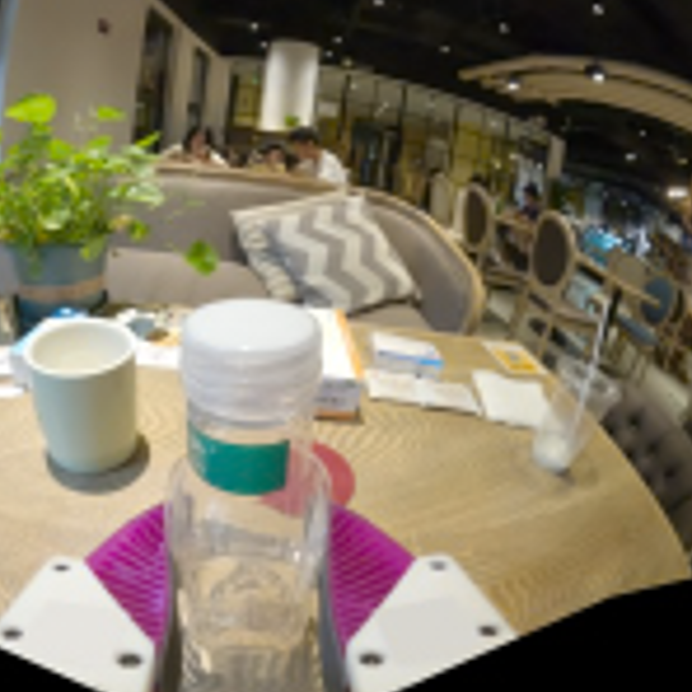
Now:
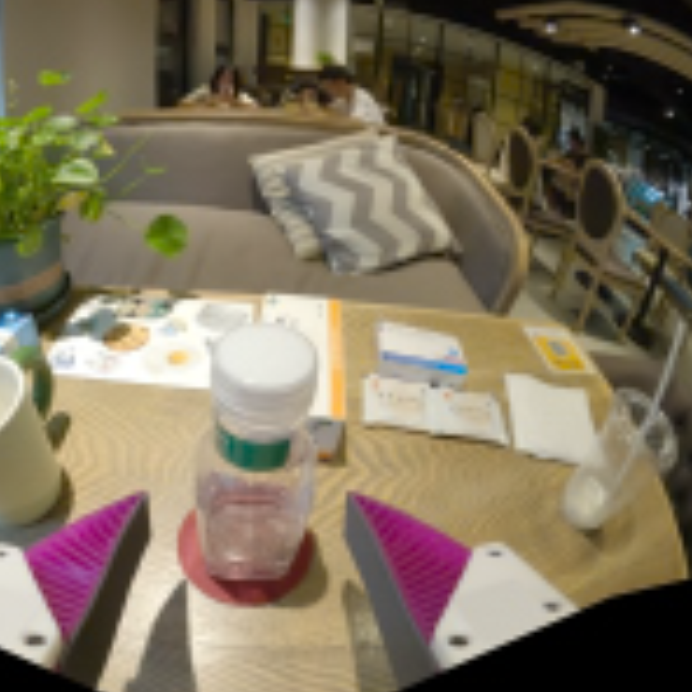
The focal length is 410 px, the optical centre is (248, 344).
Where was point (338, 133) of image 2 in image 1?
[312, 191]
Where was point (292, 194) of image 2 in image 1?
[271, 245]
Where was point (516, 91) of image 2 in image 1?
[474, 151]
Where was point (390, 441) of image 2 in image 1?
[392, 409]
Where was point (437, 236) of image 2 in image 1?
[401, 284]
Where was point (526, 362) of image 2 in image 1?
[487, 364]
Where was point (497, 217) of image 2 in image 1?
[456, 265]
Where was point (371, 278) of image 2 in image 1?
hidden
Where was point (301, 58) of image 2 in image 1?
[269, 120]
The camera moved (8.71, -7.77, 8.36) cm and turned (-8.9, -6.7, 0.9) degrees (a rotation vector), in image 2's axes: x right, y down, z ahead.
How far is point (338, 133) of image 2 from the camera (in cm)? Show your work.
Match in image 1: (312, 191)
Lens distortion: too large to triangulate
Depth by eye ≈ 119.4 cm
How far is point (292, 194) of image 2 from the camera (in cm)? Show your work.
Match in image 1: (271, 245)
Lens distortion: too large to triangulate
Depth by eye ≈ 111.7 cm
